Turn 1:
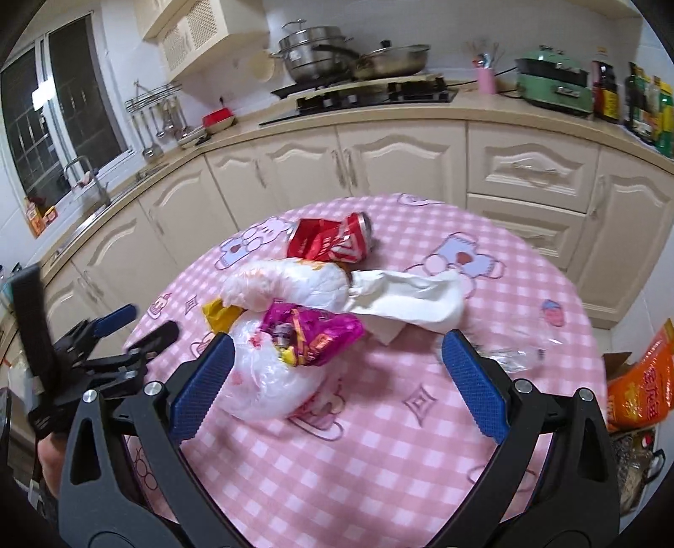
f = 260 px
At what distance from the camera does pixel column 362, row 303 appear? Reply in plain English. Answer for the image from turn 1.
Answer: I'd estimate 7.5 inches.
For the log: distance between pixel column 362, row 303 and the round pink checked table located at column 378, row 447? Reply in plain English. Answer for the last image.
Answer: 4.3 inches or so.
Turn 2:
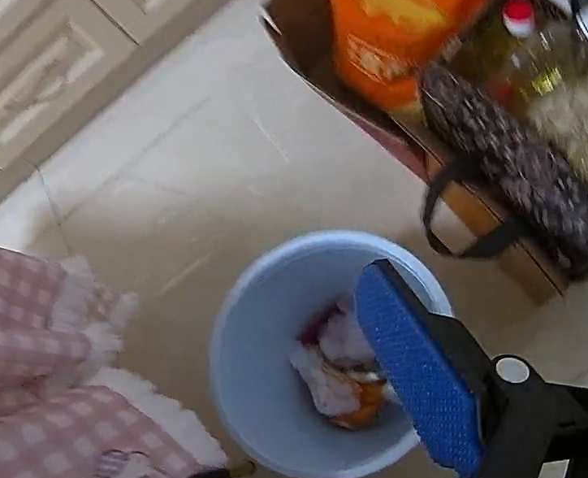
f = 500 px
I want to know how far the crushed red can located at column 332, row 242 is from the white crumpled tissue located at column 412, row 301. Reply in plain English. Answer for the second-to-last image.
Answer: Just about 5.0 inches.
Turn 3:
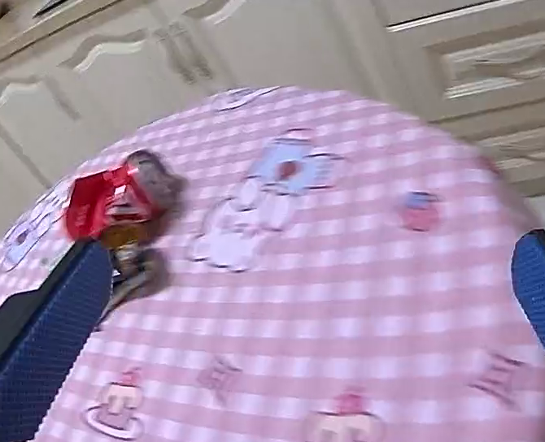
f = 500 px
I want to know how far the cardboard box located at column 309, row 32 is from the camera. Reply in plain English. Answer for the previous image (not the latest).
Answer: The cardboard box located at column 309, row 32 sits about 30.3 inches away.
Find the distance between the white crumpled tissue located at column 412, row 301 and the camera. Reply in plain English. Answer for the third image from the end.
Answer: Depth: 7.3 inches.
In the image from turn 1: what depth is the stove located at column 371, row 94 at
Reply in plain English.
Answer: Roughly 34.1 inches.
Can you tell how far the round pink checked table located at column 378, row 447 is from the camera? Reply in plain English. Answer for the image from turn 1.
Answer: Close to 5.9 inches.
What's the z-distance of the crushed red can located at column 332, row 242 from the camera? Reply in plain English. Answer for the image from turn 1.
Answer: 11.3 inches from the camera.
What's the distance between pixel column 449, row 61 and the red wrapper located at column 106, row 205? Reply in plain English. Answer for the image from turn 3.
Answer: Looks like 25.9 inches.
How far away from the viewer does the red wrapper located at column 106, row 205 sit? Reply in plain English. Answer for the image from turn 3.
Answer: Approximately 16.2 inches.
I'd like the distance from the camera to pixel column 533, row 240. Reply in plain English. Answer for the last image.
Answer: 4.1 inches, roughly.
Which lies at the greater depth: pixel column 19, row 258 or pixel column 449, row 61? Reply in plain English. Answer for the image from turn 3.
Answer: Looks like pixel column 449, row 61.
